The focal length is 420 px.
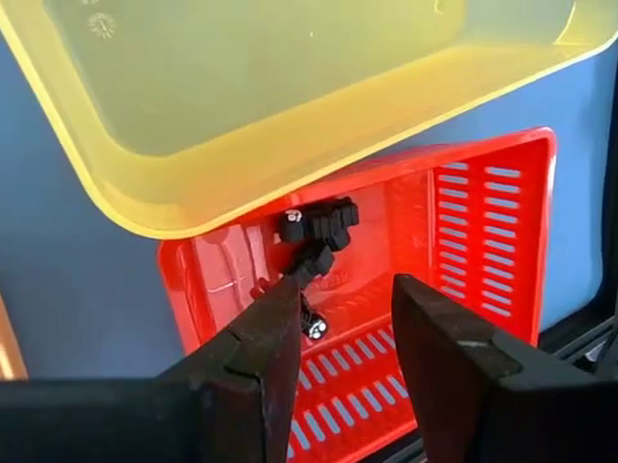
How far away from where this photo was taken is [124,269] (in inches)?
6.18

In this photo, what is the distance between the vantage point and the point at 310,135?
139 mm

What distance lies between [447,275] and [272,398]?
0.591 ft

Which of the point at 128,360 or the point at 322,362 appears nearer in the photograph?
the point at 128,360

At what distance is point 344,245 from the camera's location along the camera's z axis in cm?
18.6

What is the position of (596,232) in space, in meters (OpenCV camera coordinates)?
(0.204, 0.000, 0.295)

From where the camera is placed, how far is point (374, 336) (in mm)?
216

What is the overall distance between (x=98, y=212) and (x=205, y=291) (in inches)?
2.04

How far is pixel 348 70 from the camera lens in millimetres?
174

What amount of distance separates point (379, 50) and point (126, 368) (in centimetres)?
16.8

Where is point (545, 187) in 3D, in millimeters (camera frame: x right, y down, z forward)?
(95, -18, 169)

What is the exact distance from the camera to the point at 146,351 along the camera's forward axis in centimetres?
17.0

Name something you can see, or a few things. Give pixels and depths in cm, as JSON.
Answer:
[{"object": "red tray", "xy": [464, 219], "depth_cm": 20.5}]

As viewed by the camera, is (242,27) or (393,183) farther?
(393,183)

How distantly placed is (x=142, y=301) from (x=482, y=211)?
0.154 metres

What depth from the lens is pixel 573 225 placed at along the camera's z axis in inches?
11.06

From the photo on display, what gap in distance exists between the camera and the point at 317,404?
18.4cm

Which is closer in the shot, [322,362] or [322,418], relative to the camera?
[322,418]
